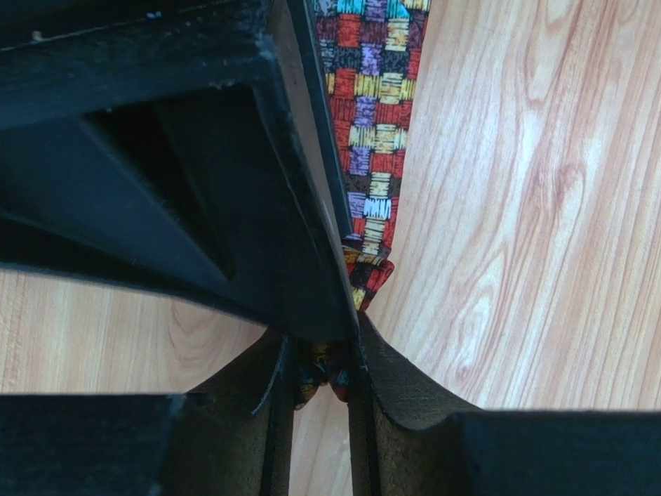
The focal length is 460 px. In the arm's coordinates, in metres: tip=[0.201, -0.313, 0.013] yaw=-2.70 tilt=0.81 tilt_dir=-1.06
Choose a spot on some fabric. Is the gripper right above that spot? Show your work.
Fabric: pixel (371, 30)
Going straight down, the gripper lands at: (324, 315)
Offset right in the picture ≈ 0.014 m
Offset up in the picture ≈ 0.088 m
Picture right, in the arm's axes = (cos(yaw), sin(yaw)) = (cos(-2.70), sin(-2.70)) = (-0.904, -0.427)
Picture up, in the arm's axes = (-sin(yaw), cos(yaw)) = (0.427, -0.904)
Move = offset right × picture right + offset up × picture up = 0.014 × (-0.904, -0.427) + 0.088 × (0.427, -0.904) = (0.025, -0.086) m
Goal = tip + move = (0.201, -0.313) + (0.025, -0.086) = (0.226, -0.399) m
Length of the move = √(0.025² + (-0.086)²) = 0.090 m
Lined up (within 0.02 m)? 0.090 ≥ 0.02, so no
